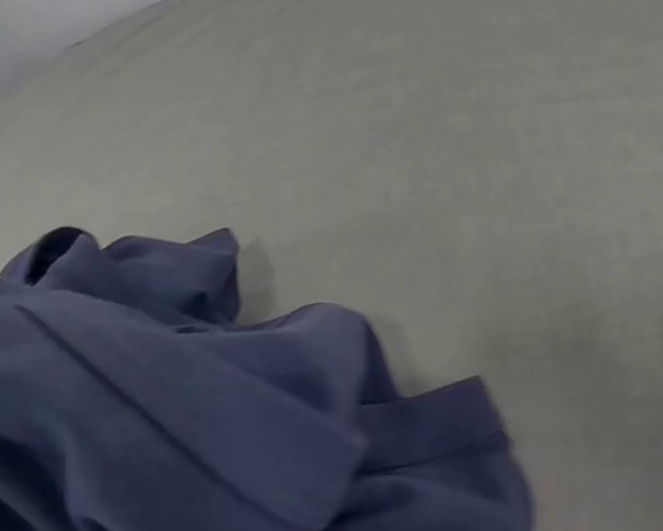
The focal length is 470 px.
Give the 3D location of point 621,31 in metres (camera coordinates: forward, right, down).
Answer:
(0.263, 0.180, -0.174)

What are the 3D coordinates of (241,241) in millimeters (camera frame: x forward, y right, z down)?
(220, -41, -12)

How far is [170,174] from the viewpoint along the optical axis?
0.285m

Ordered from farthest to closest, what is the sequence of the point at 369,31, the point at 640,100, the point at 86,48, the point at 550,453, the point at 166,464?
the point at 86,48, the point at 369,31, the point at 640,100, the point at 550,453, the point at 166,464

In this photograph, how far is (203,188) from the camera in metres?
0.261

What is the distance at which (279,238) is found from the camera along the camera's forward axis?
21.3 centimetres

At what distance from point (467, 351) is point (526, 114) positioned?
0.453 feet

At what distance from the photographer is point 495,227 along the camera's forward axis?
0.180 meters

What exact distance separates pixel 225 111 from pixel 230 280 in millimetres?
197

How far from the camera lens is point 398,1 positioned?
0.376m

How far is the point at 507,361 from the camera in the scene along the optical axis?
143 mm

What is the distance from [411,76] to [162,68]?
286mm

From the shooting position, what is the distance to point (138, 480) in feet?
0.244

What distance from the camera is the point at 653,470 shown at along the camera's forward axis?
106 mm

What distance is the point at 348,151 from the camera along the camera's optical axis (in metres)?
0.238

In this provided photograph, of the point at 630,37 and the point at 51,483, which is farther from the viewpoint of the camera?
the point at 630,37

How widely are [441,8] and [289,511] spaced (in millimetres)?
373

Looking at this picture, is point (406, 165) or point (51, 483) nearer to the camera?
point (51, 483)

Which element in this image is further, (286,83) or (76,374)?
(286,83)

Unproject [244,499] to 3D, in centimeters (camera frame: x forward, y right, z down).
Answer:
(7.7, -1.7, 4.0)

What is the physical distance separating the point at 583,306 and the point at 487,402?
0.198 ft

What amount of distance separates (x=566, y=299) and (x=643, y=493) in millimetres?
71

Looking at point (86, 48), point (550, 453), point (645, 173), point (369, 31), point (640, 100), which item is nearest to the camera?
point (550, 453)
